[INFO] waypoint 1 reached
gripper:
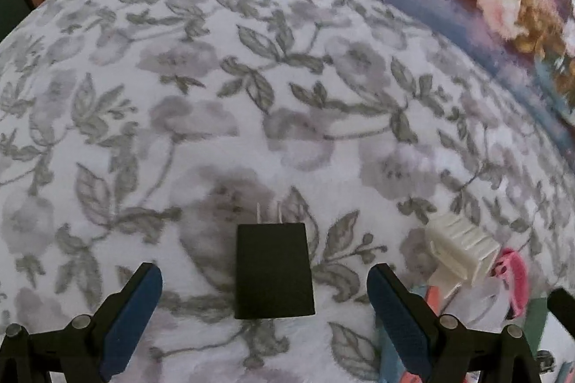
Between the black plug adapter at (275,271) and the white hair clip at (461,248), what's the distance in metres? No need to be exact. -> 0.11 m.
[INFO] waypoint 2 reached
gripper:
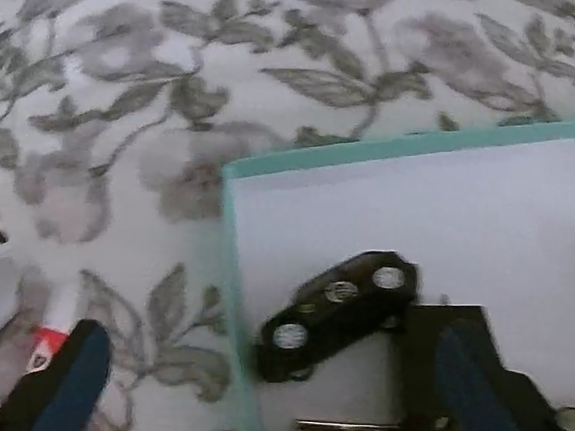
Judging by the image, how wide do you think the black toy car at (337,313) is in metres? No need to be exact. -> 0.03 m.
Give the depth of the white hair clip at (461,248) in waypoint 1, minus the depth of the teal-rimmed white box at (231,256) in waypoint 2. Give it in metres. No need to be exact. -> -0.05 m.
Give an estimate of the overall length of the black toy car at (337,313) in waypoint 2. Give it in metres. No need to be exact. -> 0.07 m.
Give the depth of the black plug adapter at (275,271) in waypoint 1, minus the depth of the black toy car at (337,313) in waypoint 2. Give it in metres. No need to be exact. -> -0.03 m.
